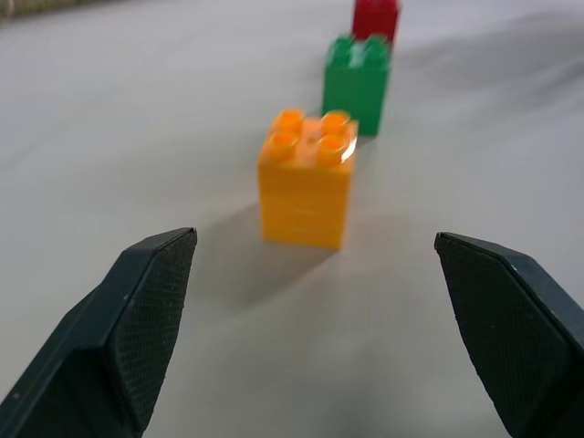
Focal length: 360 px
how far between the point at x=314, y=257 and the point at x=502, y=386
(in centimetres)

8.9 cm.

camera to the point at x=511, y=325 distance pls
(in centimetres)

6.8 cm.

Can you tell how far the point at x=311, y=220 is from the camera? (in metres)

0.145 m.

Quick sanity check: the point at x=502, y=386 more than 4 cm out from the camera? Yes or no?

Yes.

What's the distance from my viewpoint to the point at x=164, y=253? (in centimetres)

7.9 cm.

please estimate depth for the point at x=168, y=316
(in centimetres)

7.9 cm.

